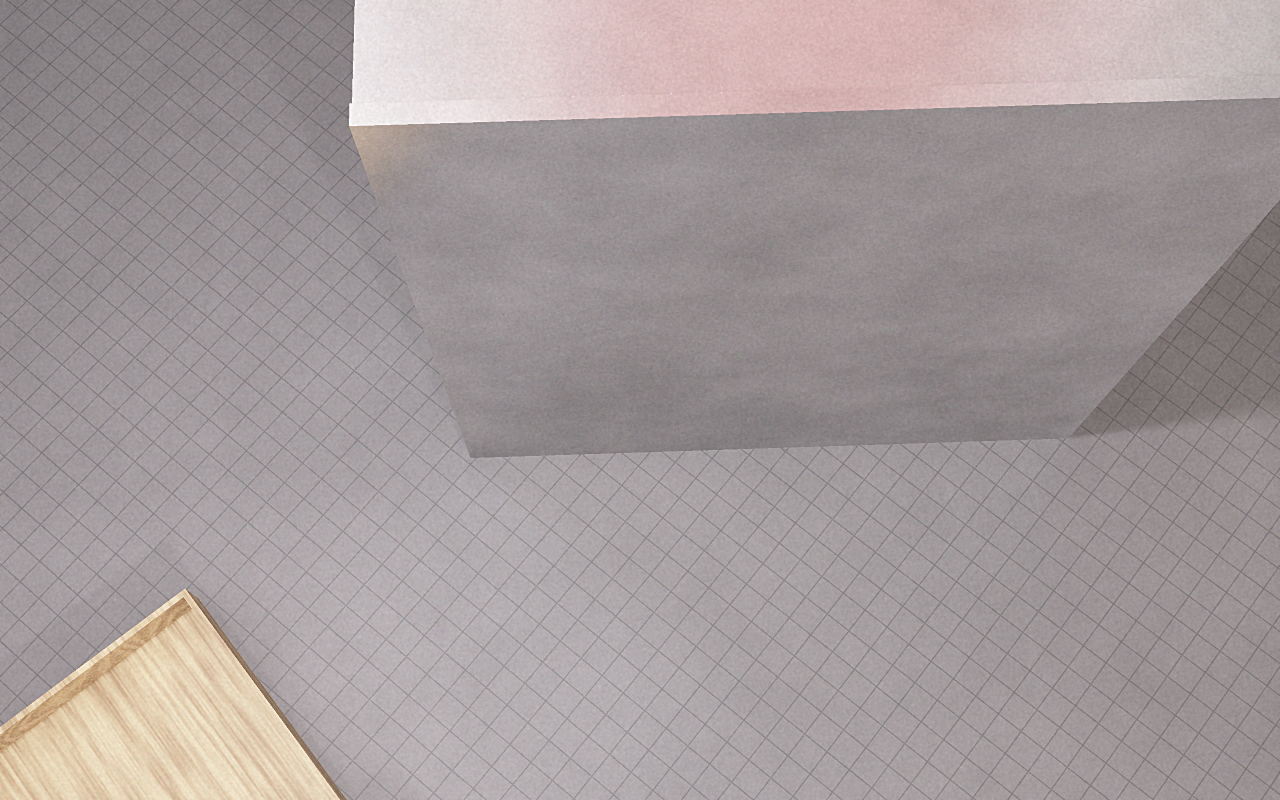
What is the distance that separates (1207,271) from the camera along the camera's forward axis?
0.490 meters

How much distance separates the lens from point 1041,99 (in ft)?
1.263

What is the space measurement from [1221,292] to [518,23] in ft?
1.341

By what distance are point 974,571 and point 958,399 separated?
8.1 cm

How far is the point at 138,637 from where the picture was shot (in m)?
0.618

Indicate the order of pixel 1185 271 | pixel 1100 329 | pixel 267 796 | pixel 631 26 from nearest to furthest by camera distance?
pixel 631 26, pixel 1185 271, pixel 1100 329, pixel 267 796

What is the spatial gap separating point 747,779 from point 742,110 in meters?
0.321

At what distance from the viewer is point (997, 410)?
61.9 centimetres

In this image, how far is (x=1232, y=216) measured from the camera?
0.451m

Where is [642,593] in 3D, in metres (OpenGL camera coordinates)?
(0.001, -0.079, -0.639)

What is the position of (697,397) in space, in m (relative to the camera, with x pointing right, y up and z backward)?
(0.022, 0.001, -0.591)

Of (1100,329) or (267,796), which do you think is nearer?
(1100,329)

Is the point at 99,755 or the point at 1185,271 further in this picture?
the point at 99,755

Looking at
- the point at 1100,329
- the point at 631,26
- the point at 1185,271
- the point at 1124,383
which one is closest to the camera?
the point at 631,26

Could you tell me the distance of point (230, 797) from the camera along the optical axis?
24.01 inches

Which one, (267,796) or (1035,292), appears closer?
(1035,292)

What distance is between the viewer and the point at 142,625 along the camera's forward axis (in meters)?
0.613

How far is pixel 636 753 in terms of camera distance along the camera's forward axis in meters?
0.618

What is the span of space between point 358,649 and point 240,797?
0.072 meters

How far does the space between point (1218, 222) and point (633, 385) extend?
0.215 m

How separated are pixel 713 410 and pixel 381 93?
0.253 metres

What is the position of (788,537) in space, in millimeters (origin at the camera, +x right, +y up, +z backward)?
(62, -57, -646)

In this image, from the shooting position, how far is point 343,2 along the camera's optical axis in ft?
2.387
